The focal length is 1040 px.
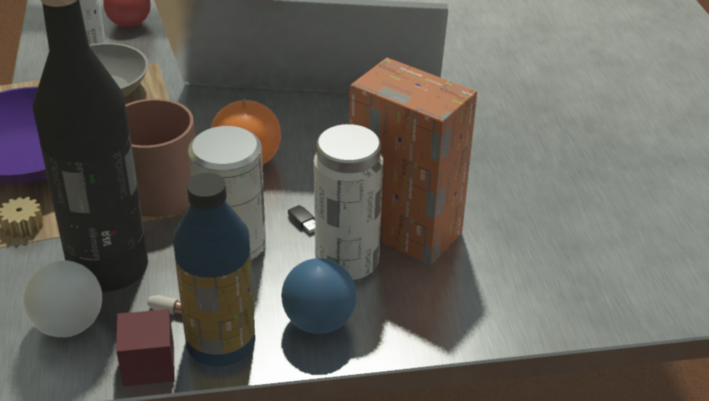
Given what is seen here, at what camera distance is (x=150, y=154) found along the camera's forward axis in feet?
3.284

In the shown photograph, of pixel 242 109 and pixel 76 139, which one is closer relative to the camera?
pixel 76 139

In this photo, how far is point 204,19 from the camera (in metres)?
1.099

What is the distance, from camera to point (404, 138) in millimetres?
933

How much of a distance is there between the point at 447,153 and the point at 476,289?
138 millimetres

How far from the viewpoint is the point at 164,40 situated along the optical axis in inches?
52.01

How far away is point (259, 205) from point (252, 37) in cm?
23.9

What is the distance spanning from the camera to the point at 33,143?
1138mm

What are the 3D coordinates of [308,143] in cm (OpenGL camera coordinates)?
(-5.0, 6.3, -115.4)

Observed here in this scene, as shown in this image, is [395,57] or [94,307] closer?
[94,307]

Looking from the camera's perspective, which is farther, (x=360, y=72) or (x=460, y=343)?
(x=360, y=72)

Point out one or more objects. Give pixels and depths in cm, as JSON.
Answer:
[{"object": "USB stick", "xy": [302, 218], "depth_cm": 104.0}]

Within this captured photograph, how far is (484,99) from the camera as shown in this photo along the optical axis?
122.8cm

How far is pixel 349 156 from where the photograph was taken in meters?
0.896

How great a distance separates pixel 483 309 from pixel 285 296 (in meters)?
0.187

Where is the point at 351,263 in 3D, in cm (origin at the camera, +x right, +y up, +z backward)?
(-0.3, -5.8, -96.3)

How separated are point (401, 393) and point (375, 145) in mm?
1092

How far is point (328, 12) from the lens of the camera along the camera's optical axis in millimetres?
1069
